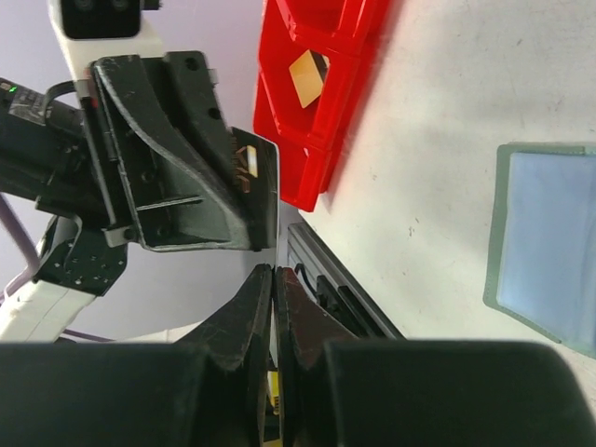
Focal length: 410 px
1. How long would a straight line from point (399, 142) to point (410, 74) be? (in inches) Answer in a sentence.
The 3D distance between point (399, 142) and point (410, 74) comes to 2.3 inches.
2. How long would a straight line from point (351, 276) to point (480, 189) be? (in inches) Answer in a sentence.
The 3D distance between point (351, 276) and point (480, 189) comes to 10.5 inches.
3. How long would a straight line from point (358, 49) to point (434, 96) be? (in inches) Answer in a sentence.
The 3D distance between point (358, 49) and point (434, 96) comes to 3.7 inches.
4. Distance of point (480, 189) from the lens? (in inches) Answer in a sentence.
From the look of it, point (480, 189) is 10.9 inches from the camera.
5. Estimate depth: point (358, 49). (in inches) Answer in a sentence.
The range from the camera to point (358, 49) is 14.5 inches.
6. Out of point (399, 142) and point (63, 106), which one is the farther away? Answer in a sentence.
Comparing how far point (399, 142) and point (63, 106) are from the camera, the farther is point (399, 142).
